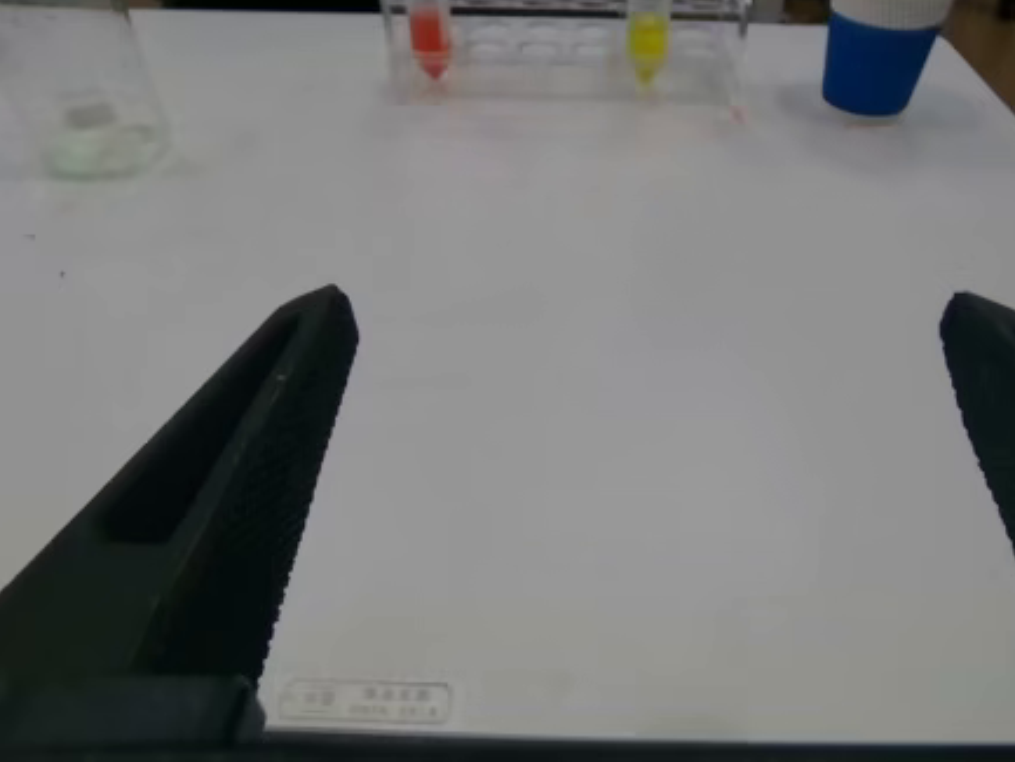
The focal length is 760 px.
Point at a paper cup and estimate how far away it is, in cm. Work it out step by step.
Position in the image: (866, 80)
Opposite edges: (830, 30), (935, 39)
Size in the image = sqrt((935 - 830)^2 + (39 - 30)^2) = 105 px
True size: about 6.4 cm
Depth = focal length * true size / size in the image = 760 * 6.4 / 105 = 46.3 cm
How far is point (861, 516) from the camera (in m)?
0.281
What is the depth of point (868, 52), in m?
0.481
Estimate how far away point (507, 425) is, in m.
0.310
